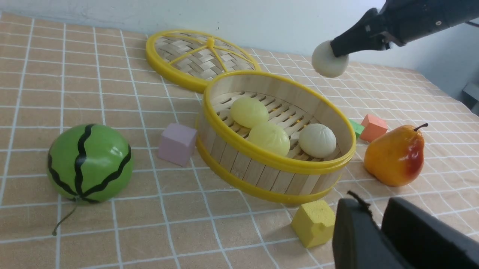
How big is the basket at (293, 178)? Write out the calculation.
Actual size: about 19.3 cm
Edges: (202, 103), (341, 172)
Size in the image = sqrt((341 - 202)^2 + (172 - 103)^2) = 155 px
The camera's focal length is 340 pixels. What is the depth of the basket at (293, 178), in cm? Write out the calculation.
Distance from the camera = focal length * actual size / size in the image = 340 * 19.3 / 155 = 42.3 cm
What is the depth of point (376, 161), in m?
0.491
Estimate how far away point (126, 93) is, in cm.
50.1
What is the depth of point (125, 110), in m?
0.468
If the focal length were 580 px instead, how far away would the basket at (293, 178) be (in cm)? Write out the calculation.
Distance from the camera = focal length * actual size / size in the image = 580 * 19.3 / 155 = 72.2 cm
